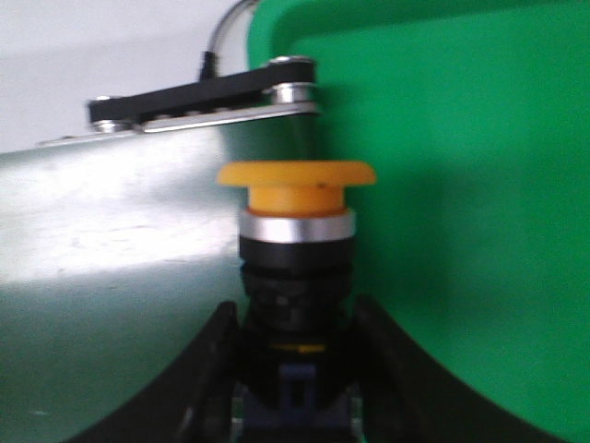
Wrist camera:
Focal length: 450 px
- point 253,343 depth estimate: 3.9 in
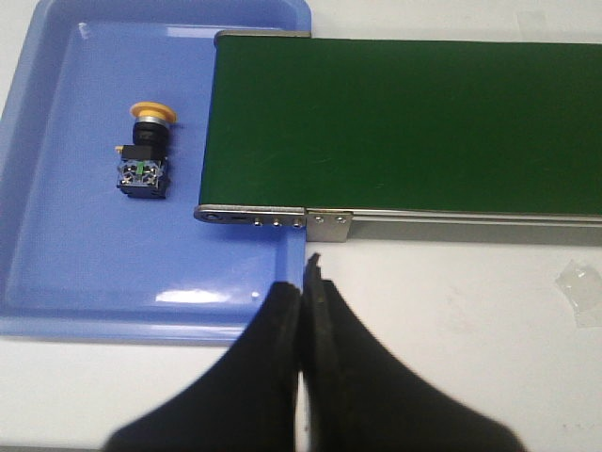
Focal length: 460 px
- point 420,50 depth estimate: 14.6 in
